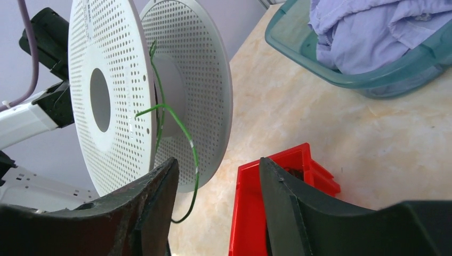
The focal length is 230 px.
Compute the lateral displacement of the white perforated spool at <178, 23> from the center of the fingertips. Left 3.8 centimetres
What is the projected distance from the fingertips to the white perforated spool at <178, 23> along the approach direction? Around 12.1 centimetres
